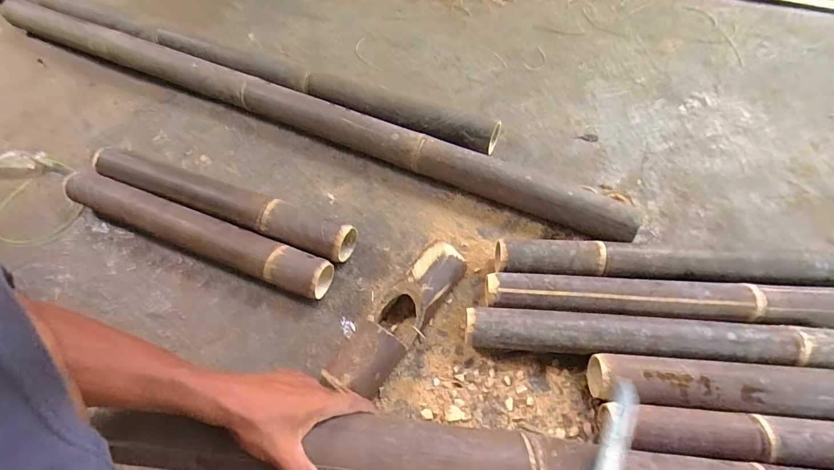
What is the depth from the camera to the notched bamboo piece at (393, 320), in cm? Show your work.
Edge pixels: (451, 245), (344, 388)
Physical size parallel to the image plane ≈ 28.3 cm
Apparent size = √((451 − 344)² + (388 − 245)²) = 179 px
Focal length ≈ 400 px
Depth = focal length × physical size ÷ apparent size = 400 × 28.3 ÷ 179 = 63.2 cm
